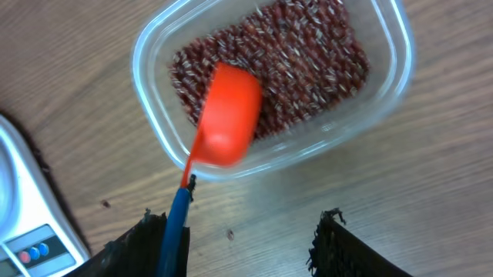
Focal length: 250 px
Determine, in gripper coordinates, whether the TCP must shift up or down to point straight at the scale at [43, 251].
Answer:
You'd move down.
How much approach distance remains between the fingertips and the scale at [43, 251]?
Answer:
12.0cm more.
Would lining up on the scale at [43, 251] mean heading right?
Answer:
Nope
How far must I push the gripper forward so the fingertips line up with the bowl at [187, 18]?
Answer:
10.3cm in the pointing direction.
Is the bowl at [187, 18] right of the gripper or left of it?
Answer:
Hmm, left.
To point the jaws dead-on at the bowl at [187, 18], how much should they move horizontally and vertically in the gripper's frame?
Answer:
Move the gripper 3.7cm to the left and 7.4cm up.
